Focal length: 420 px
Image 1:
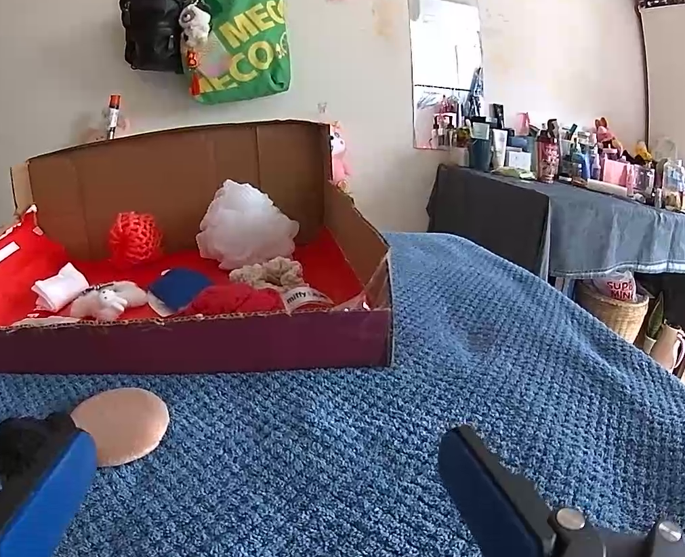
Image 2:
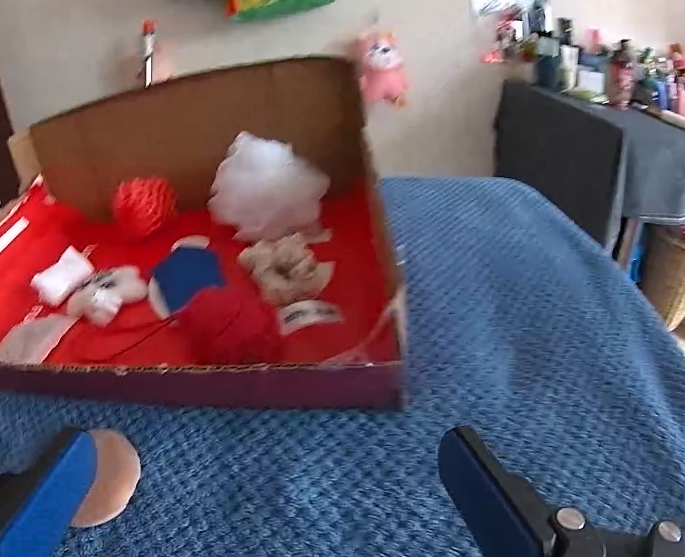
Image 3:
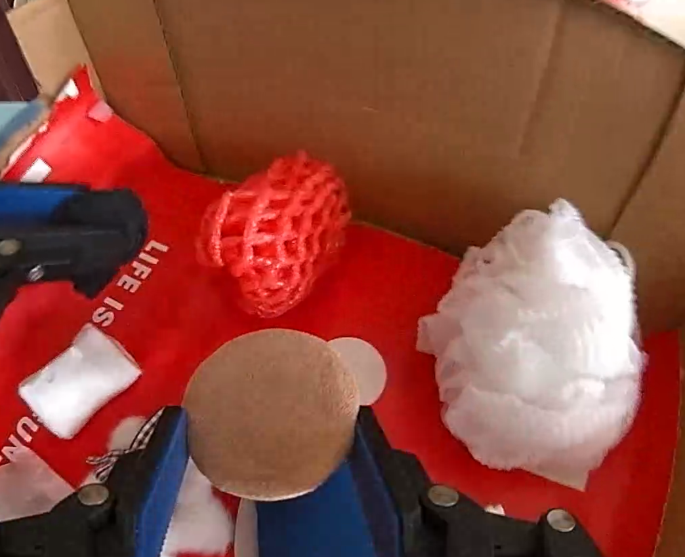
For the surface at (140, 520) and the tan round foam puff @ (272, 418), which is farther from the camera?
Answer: the tan round foam puff @ (272, 418)
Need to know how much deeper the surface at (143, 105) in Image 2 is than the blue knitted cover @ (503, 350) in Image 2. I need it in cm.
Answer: 11.9 centimetres
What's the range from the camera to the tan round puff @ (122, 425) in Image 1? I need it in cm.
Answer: 16.5 centimetres
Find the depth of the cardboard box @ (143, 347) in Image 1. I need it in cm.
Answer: 20.3 centimetres
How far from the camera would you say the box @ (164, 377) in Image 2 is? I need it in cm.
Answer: 16.5 centimetres
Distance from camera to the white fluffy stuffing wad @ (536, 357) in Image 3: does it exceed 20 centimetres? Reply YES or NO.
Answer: NO
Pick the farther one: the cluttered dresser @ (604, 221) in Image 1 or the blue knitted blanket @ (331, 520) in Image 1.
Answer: the cluttered dresser
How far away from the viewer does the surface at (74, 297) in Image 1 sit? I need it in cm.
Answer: 30.6 centimetres
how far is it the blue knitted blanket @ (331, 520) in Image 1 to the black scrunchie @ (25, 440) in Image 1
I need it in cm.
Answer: 12.8 centimetres
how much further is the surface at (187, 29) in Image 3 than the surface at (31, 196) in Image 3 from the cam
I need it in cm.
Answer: 3.3 centimetres
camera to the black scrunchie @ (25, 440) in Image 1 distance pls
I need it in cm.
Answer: 12.3 centimetres
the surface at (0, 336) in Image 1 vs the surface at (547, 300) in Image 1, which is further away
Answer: the surface at (547, 300) in Image 1
